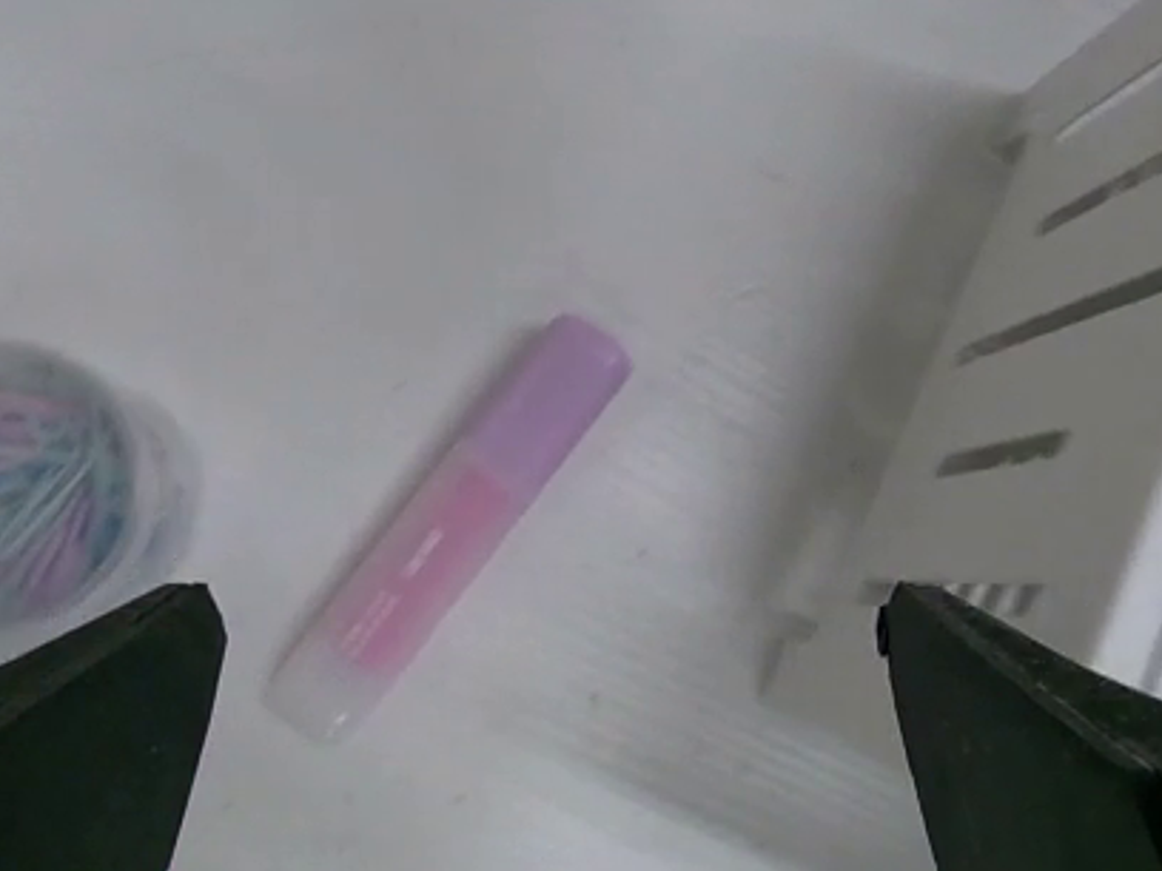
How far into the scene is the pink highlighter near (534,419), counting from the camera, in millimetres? 269
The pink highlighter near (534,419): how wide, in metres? 0.024
